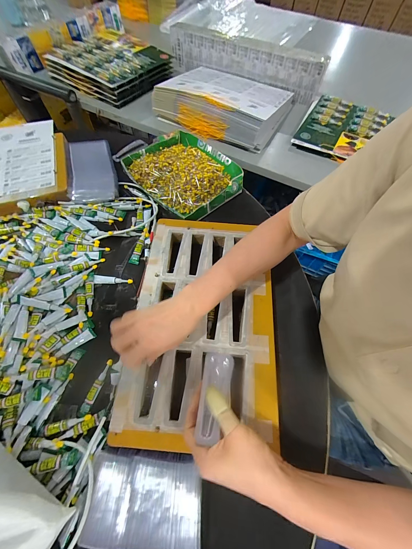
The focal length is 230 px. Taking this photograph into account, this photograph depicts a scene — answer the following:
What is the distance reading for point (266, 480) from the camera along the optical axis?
8.53 inches

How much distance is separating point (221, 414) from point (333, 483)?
0.128 meters

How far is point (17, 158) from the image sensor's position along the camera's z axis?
0.538 meters

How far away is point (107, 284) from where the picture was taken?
441 mm

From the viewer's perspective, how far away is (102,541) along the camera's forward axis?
27.0 cm

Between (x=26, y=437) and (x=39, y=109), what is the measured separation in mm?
1161

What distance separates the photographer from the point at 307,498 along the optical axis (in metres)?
0.213

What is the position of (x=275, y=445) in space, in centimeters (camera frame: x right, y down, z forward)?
(9.0, 22.3, 30.0)

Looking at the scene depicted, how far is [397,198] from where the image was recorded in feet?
0.644

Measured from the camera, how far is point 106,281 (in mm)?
439

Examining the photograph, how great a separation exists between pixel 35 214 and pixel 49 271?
0.178 metres

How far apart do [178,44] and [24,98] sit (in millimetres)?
612

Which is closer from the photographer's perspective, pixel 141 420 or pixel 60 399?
pixel 141 420

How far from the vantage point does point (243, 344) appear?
0.360m

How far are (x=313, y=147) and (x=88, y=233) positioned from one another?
64.1 centimetres

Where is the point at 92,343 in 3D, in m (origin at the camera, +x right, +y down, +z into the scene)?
(-0.193, 0.118, 0.390)

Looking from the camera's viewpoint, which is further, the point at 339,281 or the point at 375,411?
the point at 339,281

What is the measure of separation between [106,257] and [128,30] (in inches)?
42.17

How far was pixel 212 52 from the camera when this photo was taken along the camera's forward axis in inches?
31.11

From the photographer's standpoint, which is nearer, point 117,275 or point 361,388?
point 361,388

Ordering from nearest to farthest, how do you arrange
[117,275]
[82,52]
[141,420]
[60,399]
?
[141,420] → [60,399] → [117,275] → [82,52]

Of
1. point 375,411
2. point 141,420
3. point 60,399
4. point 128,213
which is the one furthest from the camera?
point 128,213

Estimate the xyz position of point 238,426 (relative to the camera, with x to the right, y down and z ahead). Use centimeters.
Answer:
(3.4, 16.1, 24.4)
